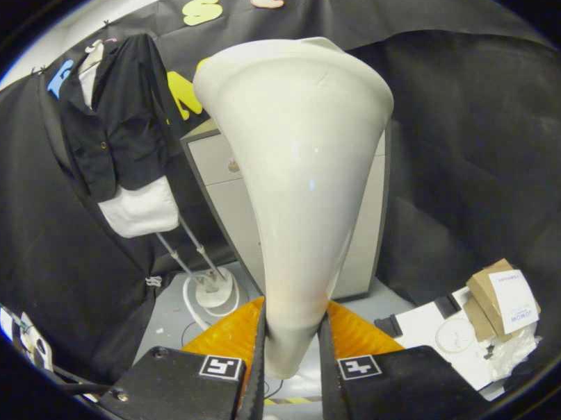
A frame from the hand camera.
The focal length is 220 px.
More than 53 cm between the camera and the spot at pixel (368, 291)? no
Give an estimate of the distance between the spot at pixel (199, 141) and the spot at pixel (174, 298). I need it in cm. 42.5
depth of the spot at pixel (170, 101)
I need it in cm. 23.5
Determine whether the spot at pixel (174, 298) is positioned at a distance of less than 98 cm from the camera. yes
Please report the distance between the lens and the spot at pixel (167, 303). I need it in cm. 43.0
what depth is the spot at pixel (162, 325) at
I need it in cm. 37.3
